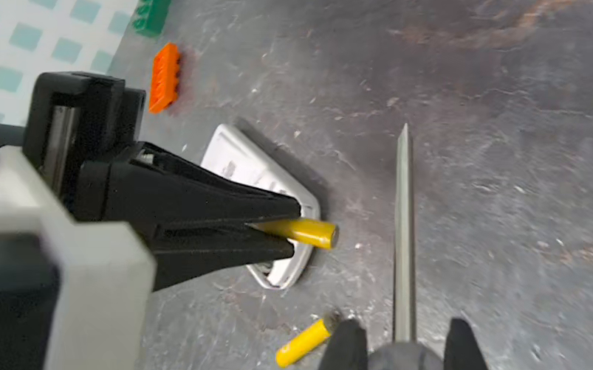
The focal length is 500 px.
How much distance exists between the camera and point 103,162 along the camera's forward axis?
0.660ft

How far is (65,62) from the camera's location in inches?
30.91

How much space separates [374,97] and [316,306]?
118 mm

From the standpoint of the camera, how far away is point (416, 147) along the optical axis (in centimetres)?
26.5

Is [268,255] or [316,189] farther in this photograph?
[316,189]

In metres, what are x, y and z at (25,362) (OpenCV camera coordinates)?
(-0.053, 0.032, 0.126)

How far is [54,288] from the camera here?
125mm

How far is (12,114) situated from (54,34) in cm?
12.0

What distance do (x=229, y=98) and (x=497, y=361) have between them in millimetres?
303

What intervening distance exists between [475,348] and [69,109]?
16.6 centimetres

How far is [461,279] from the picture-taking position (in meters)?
0.232

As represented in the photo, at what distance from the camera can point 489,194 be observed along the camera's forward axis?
22.5cm

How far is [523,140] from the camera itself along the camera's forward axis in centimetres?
21.4

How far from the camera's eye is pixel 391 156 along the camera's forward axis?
0.279 m

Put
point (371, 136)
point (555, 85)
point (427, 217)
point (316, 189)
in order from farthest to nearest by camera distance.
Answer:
point (316, 189) > point (371, 136) > point (427, 217) > point (555, 85)

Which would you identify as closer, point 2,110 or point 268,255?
point 268,255

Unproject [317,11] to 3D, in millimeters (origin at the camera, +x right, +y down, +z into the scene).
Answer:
(15, -123, 365)

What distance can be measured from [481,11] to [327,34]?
132 millimetres

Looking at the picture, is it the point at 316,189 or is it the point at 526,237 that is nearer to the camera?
the point at 526,237

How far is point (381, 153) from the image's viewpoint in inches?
11.28

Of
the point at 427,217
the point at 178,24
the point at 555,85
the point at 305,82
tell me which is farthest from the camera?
the point at 178,24

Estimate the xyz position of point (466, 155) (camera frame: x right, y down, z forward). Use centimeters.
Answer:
(8.4, -1.3, 23.9)

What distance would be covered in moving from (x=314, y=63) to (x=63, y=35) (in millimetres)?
545
